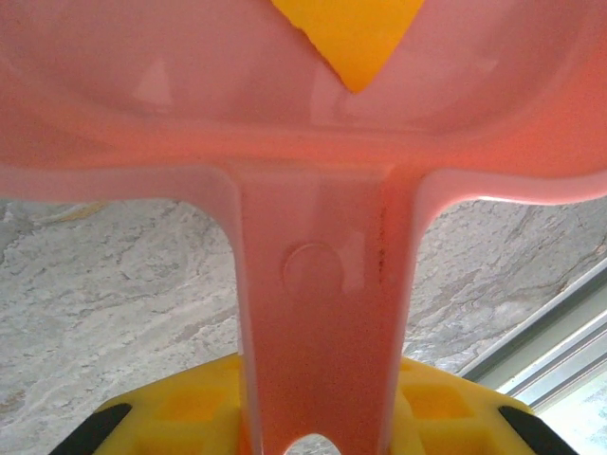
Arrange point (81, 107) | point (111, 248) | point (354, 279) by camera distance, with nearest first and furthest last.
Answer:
point (354, 279) < point (81, 107) < point (111, 248)

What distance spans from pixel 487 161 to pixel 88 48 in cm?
8.3

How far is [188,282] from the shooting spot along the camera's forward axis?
0.122 m

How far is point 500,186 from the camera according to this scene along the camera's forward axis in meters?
0.054

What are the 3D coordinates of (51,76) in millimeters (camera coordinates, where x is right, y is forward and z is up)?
(-52, 75, 31)

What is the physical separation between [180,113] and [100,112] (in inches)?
0.64

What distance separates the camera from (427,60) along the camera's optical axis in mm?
85

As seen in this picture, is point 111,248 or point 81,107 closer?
point 81,107

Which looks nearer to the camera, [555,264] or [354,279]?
[354,279]

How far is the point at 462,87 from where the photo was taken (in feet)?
0.286

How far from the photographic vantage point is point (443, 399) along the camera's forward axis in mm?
66

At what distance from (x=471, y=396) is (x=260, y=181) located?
5.1 cm

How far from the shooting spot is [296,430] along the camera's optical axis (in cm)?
6.2

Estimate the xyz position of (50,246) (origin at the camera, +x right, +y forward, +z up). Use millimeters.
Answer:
(-74, 106, -5)

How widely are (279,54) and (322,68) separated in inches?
0.40

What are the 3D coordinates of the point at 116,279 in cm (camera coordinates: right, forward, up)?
(-6.0, 11.6, -1.6)

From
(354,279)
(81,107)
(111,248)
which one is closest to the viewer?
(354,279)

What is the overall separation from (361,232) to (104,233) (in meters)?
0.086

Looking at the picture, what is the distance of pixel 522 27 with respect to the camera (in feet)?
0.272

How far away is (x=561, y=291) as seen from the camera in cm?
16.8

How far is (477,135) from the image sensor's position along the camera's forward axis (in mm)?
84

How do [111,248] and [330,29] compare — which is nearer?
[330,29]
